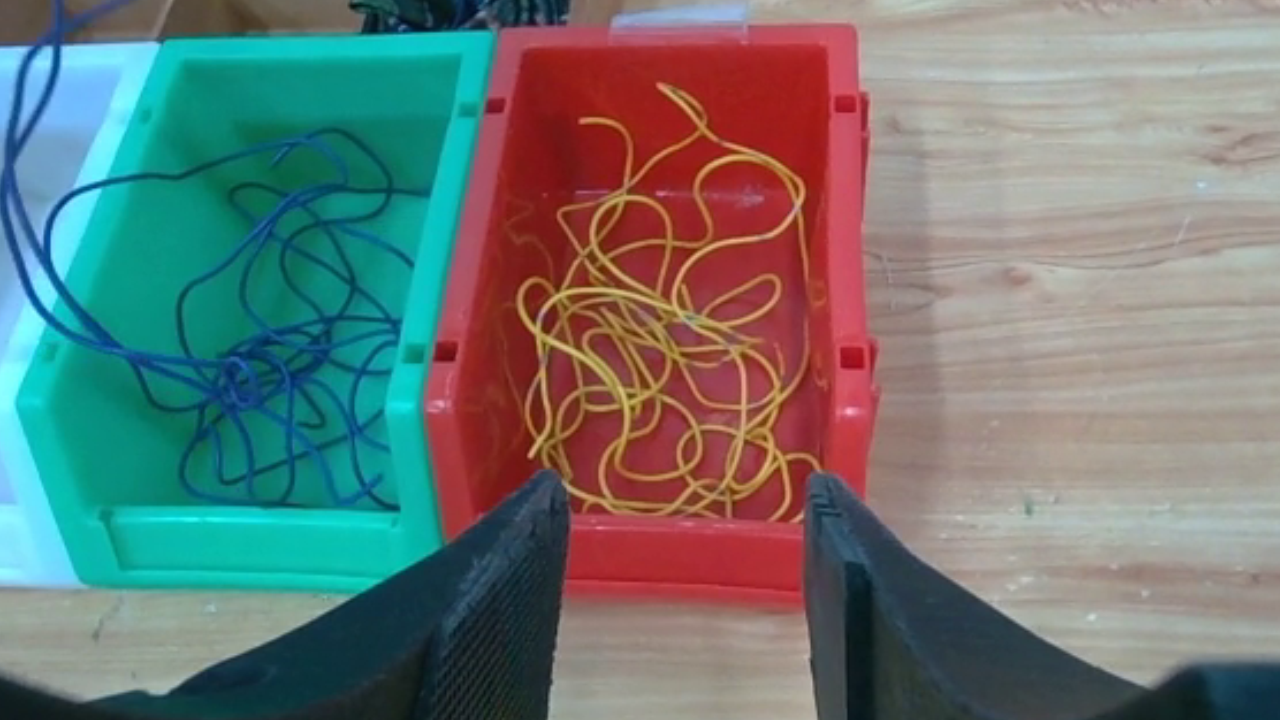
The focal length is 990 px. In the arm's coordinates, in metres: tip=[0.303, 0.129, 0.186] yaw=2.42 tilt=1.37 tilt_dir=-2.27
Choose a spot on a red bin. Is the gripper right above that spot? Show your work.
Red bin: at (682, 557)
Where the gripper would land: (762, 709)
Offset right in the picture ≈ -0.020 m
Offset up in the picture ≈ 0.035 m
Picture right, in the arm's axes = (cos(yaw), sin(yaw)) = (cos(2.42), sin(2.42)) = (-0.751, 0.661)
Picture up, in the arm's axes = (-sin(yaw), cos(yaw)) = (-0.661, -0.751)
Move = offset right × picture right + offset up × picture up = -0.020 × (-0.751, 0.661) + 0.035 × (-0.661, -0.751) = (-0.008, -0.040) m
New position = tip + move = (0.303, 0.129) + (-0.008, -0.040) = (0.295, 0.089) m
Distance to move = √((-0.008)² + (-0.040)²) = 0.041 m
Lined up (within 0.02 m)? 0.041 ≥ 0.02, so no
